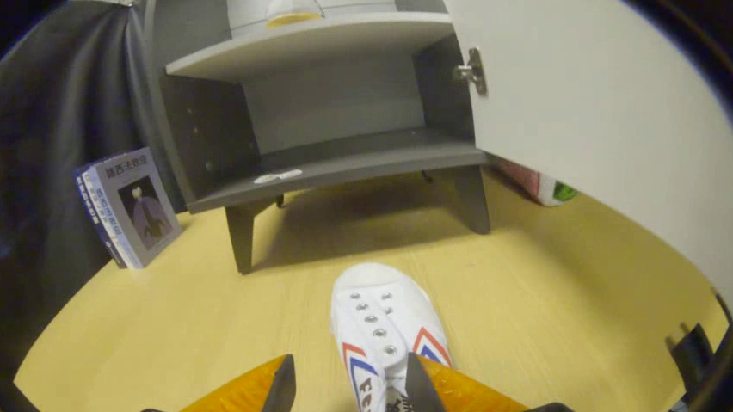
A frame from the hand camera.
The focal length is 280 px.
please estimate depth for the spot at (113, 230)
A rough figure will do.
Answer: 367 millimetres
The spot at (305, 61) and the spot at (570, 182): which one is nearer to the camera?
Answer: the spot at (570, 182)
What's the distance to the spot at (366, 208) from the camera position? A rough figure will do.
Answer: 482 millimetres
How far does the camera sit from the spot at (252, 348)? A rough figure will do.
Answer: 213 millimetres
